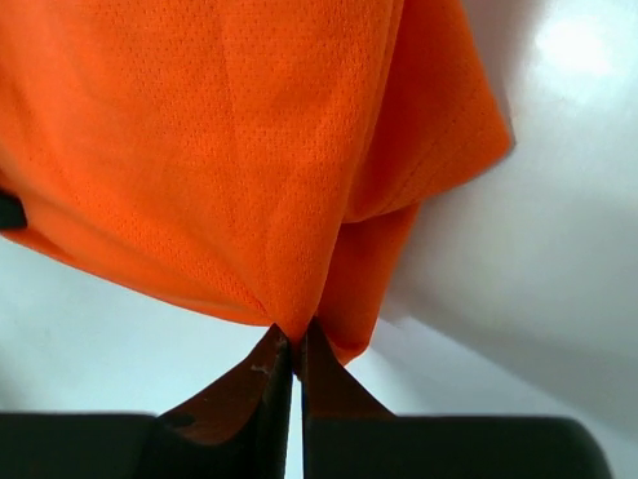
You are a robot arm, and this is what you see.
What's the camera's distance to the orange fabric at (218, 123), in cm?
12.4 centimetres
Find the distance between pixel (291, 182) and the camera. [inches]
4.7 inches
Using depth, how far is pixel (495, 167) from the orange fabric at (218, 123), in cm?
7.1 centimetres
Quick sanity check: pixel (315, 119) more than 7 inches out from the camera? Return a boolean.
false
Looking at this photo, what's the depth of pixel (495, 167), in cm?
13.1 centimetres
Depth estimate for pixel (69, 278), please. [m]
0.266 metres
